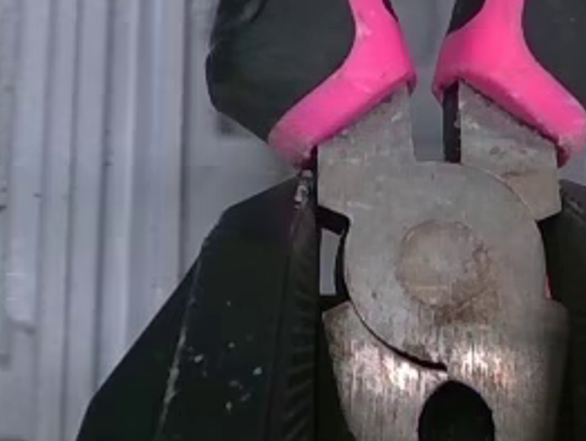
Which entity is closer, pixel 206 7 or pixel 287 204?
pixel 287 204

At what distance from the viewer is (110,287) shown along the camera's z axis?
0.13m

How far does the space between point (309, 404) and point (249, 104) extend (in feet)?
0.10

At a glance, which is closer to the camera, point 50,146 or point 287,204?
point 287,204

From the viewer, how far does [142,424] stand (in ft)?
0.21

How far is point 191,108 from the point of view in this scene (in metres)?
0.13

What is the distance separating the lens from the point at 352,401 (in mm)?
84

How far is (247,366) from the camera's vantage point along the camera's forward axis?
0.07 meters

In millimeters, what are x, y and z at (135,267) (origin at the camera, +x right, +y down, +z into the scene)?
(-22, 7, 129)

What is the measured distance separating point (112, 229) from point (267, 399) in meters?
0.07

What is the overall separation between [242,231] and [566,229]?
32 mm

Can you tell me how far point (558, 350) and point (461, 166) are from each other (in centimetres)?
2.0

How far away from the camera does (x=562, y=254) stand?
8.6 cm

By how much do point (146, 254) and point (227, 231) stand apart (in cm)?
5.0

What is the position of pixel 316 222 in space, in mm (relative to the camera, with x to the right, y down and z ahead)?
(2, 0, 90)

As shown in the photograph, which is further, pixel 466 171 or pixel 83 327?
pixel 83 327

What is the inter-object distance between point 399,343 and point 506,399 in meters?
0.01

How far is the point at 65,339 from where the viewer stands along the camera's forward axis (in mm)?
131

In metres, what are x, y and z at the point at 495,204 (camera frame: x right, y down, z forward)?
(0.020, -0.001, 0.087)

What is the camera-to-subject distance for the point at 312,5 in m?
0.09

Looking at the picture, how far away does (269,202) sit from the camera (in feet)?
0.28
